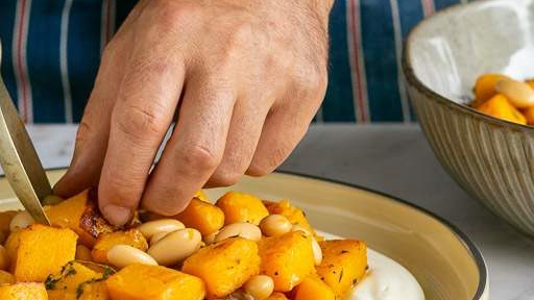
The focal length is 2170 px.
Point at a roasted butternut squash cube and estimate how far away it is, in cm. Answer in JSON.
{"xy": [155, 293], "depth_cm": 95.0}
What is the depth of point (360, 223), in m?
1.128
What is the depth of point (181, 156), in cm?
100.8
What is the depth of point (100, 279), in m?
0.981
